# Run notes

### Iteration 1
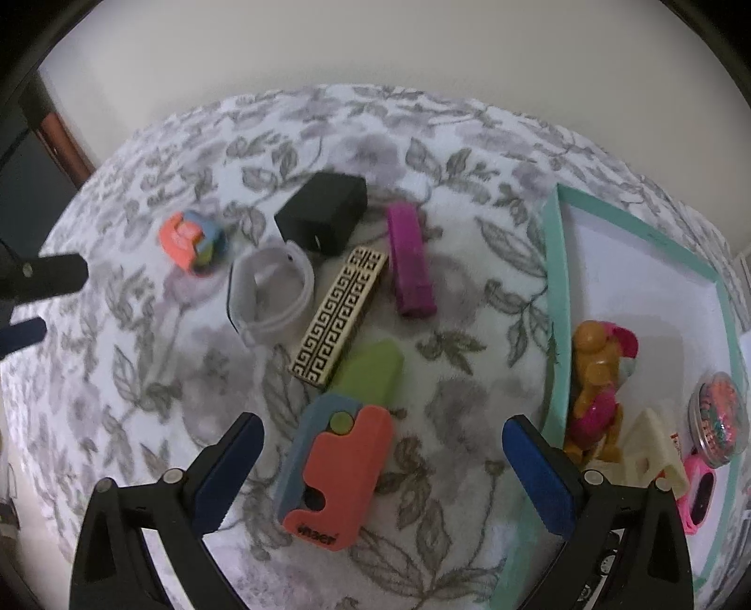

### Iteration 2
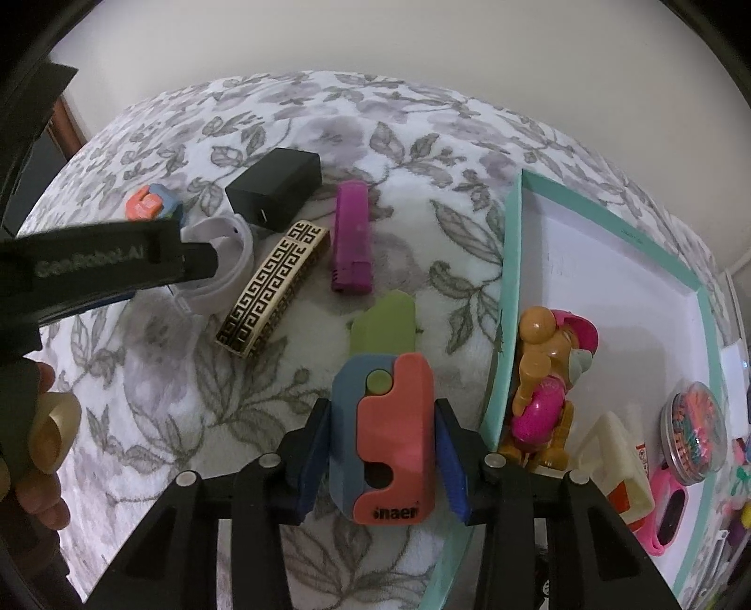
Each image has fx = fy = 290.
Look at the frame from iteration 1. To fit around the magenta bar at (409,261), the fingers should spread 2.0 centimeters.
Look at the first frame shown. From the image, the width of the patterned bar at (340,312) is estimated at 2.2 centimeters.
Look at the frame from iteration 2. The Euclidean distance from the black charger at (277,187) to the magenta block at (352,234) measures 5.0 centimeters.
